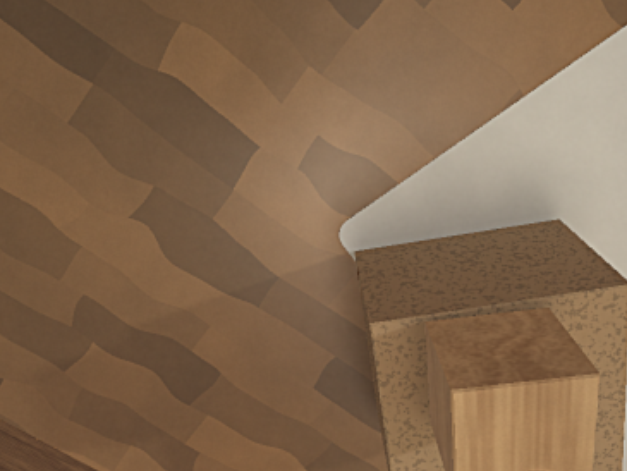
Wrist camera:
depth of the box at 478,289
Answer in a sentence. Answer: The box at 478,289 lies at roughly 24.9 centimetres from the camera.
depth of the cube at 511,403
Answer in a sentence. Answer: The cube at 511,403 lies at roughly 19.6 centimetres from the camera.
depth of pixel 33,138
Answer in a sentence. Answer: Pixel 33,138 lies at roughly 28.3 centimetres from the camera.
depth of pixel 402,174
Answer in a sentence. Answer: Pixel 402,174 lies at roughly 29.3 centimetres from the camera.
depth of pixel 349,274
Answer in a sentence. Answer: Pixel 349,274 lies at roughly 30.9 centimetres from the camera.
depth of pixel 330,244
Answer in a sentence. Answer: Pixel 330,244 lies at roughly 30.4 centimetres from the camera.
